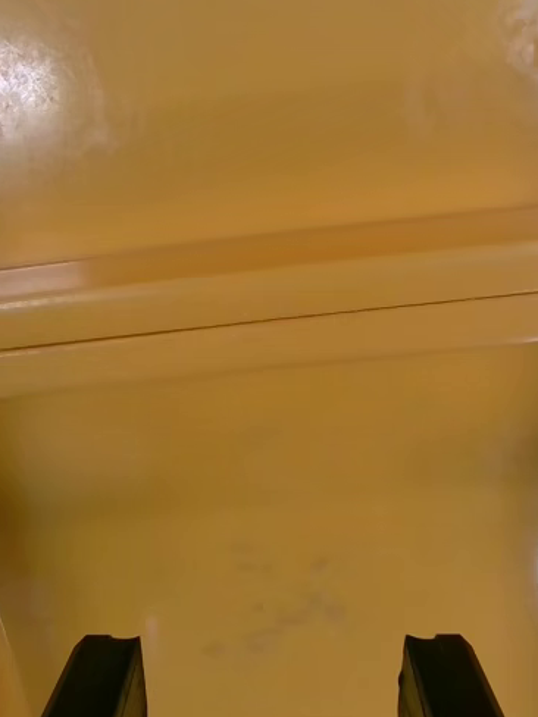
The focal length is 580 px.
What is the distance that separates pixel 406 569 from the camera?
10.56 inches

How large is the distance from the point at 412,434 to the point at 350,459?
29 millimetres

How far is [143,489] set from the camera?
262 millimetres

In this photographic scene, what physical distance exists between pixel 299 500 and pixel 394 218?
12.8 cm

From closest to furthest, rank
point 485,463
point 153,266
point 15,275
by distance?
point 153,266 → point 15,275 → point 485,463

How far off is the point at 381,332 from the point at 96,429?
5.62 inches

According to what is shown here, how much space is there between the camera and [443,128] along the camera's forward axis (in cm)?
21.6

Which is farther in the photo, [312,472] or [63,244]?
[312,472]

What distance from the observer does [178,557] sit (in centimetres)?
27.1

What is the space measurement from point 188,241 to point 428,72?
10.8 cm

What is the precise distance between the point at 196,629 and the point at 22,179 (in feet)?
0.72

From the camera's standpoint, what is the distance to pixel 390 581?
0.887 ft

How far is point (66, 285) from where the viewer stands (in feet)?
0.61

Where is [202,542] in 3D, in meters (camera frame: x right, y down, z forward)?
(-0.031, 0.086, 0.269)

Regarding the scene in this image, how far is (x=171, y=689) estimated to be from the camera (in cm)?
29.4

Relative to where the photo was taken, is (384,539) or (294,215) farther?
(384,539)

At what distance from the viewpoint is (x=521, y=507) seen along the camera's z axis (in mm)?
257

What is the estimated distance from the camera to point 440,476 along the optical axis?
0.26 m

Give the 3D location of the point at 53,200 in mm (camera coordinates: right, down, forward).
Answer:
(-85, -62, 229)

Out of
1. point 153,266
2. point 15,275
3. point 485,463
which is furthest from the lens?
point 485,463

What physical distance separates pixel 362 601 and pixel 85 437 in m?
0.15

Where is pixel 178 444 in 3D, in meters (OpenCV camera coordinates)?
(-0.040, 0.038, 0.256)

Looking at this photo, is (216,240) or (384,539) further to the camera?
(384,539)
